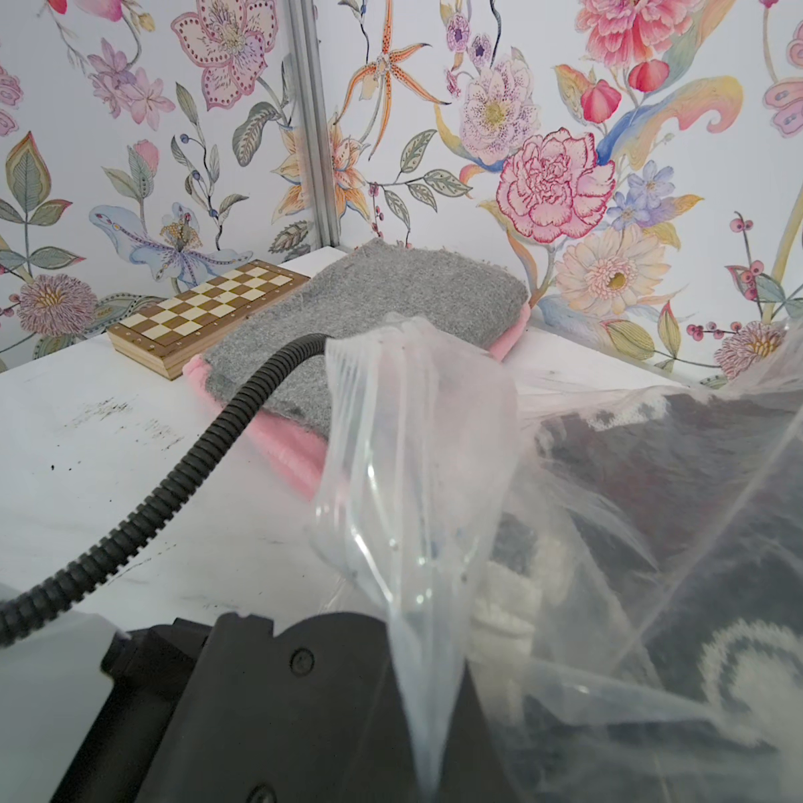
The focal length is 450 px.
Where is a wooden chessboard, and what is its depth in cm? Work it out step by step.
Location: (177, 327)
Edges: (133, 358), (285, 269)
Size in the image = sqrt((285 - 133)^2 + (358 - 269)^2) = 176 px
True size ≈ 23.9 cm
Distance = focal length * true size / size in the image = 450 * 23.9 / 176 = 61.1 cm
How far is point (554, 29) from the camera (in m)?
0.501
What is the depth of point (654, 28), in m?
0.445
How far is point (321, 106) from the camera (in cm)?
76.7
